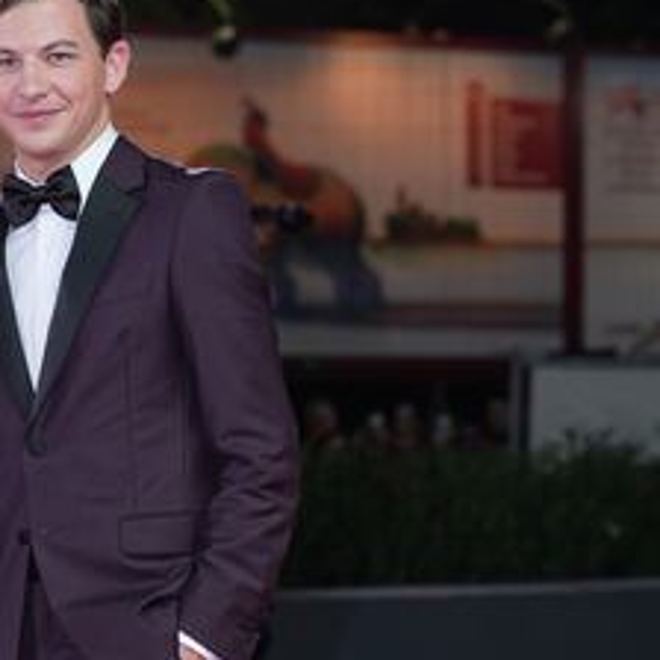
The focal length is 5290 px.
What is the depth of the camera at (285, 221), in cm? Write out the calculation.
Edges: (251, 217), (312, 221)
Physical span: about 18.7 cm
Apparent span = sqrt((312 - 251)^2 + (221 - 217)^2) = 61 px
Distance from the camera = focal length * physical span / apparent span = 5290 * 18.7 / 61 = 1621.7 cm
